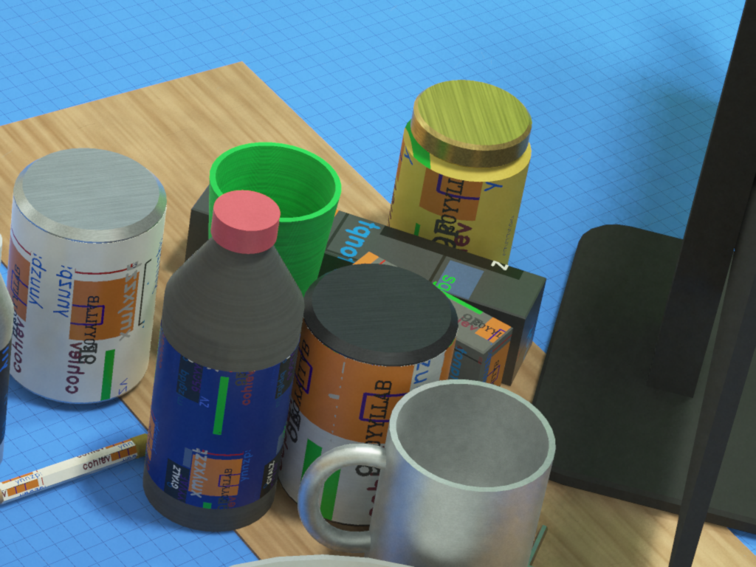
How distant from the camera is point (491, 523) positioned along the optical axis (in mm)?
1231

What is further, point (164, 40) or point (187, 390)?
point (164, 40)

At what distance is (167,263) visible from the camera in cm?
146.4

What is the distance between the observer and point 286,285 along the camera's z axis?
124.9 centimetres

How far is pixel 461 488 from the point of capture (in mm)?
1217

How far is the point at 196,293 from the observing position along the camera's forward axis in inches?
48.76

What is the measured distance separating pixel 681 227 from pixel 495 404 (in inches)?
12.47

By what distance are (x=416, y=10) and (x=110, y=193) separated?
1.399ft

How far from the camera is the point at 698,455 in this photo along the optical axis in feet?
3.895

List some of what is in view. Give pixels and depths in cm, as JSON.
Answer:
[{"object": "jar", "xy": [464, 167], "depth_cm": 142.0}, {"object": "can", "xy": [84, 274], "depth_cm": 130.9}]

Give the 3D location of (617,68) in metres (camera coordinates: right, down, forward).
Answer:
(0.147, -0.132, 1.681)

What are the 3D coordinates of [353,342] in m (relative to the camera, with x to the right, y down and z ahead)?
(-0.011, 0.027, 1.259)

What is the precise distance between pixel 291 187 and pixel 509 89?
0.969 feet

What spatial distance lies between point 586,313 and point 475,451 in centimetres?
19.0

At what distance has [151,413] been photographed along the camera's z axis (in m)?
1.296

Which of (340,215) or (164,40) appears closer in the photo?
(340,215)

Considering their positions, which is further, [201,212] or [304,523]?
[201,212]

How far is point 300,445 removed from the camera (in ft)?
4.284
